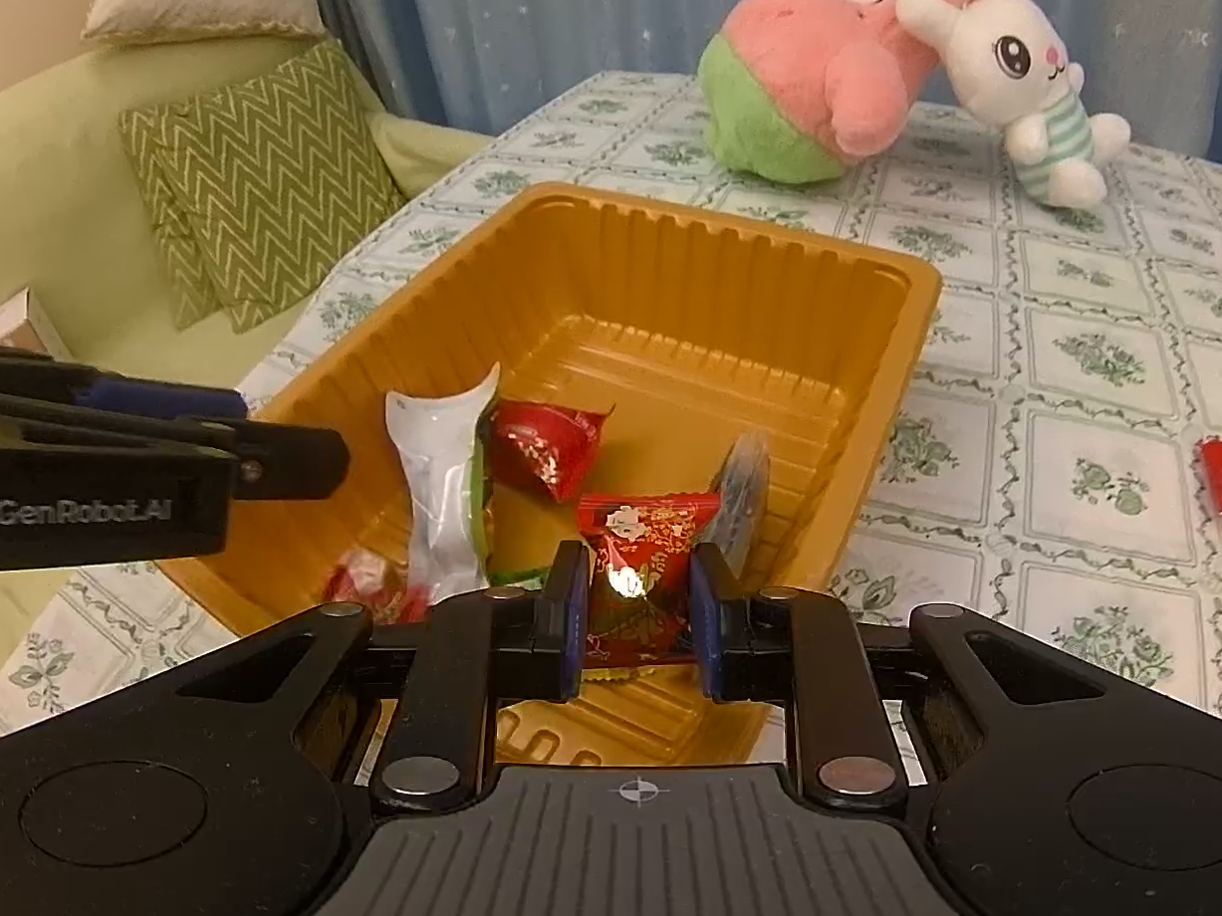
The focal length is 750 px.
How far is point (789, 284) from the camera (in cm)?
33.4
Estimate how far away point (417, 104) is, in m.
1.28
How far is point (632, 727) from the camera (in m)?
0.22
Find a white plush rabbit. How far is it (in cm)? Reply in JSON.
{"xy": [1007, 64], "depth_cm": 40.3}
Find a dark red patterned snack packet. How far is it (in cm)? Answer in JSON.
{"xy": [542, 446], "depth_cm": 28.8}
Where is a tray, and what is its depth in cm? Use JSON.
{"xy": [702, 325], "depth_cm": 36.3}
